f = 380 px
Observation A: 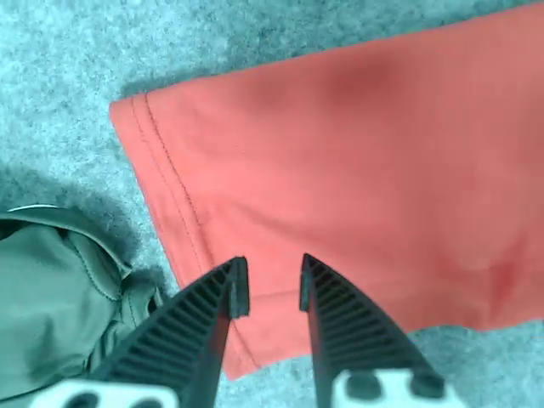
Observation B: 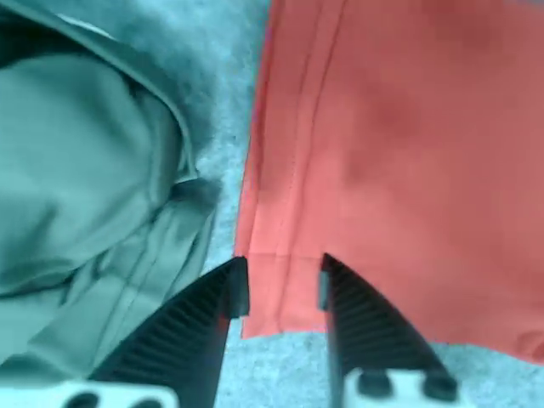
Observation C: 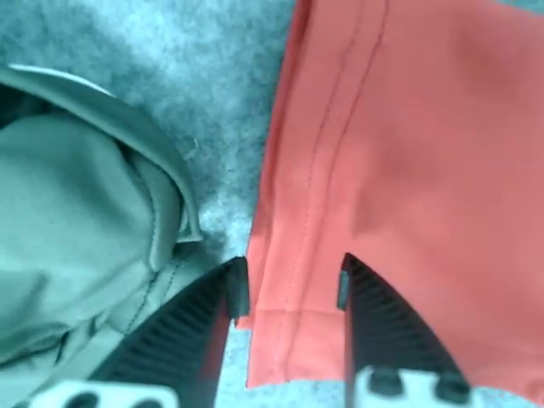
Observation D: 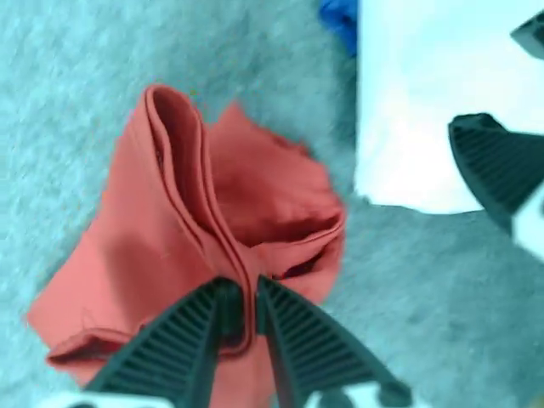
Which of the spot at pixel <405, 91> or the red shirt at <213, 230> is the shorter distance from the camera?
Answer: the red shirt at <213, 230>
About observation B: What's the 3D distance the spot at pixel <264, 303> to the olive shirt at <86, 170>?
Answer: 96 millimeters
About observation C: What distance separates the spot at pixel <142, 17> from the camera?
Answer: 100 millimeters
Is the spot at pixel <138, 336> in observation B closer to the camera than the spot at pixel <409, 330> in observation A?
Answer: yes
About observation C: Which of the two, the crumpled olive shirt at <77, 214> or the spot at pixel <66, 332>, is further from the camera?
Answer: the spot at pixel <66, 332>
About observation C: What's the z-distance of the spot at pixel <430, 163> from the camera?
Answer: 124 millimeters
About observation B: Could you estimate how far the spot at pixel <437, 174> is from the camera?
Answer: 148 millimeters
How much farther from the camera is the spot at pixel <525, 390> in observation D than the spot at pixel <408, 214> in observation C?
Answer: 89 millimeters
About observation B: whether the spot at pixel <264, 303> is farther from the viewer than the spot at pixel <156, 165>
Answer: yes
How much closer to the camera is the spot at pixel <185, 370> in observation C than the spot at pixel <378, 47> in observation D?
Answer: 118 millimeters
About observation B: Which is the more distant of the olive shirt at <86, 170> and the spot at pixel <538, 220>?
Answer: the spot at pixel <538, 220>
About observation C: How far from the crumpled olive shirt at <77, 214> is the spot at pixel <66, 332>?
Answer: 73 millimeters
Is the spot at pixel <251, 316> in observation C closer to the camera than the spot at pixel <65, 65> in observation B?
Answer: no
